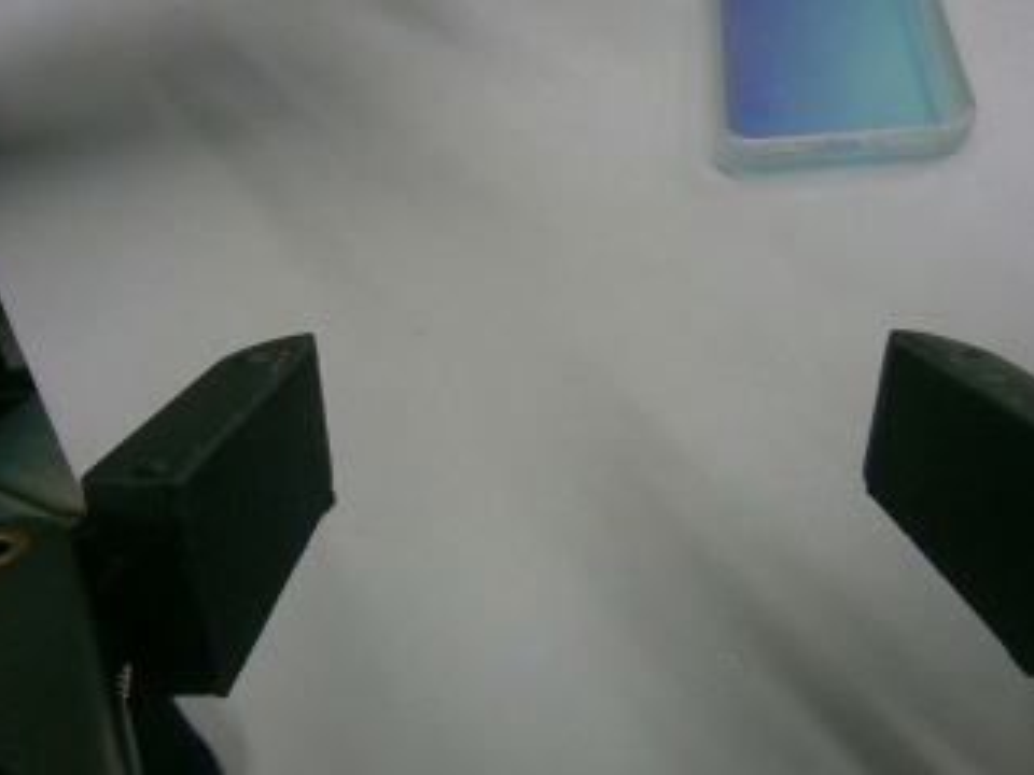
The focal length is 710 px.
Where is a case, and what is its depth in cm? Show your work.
Pixel: (841, 72)
Edge pixels: (718, 87), (967, 87)
Apparent span = 967 - 718 = 249 px
Real span: about 7.6 cm
Distance = focal length * real span / apparent span = 710 * 7.6 / 249 = 21.7 cm
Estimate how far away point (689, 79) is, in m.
0.245
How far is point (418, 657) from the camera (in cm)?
15.7
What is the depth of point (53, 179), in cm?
30.4
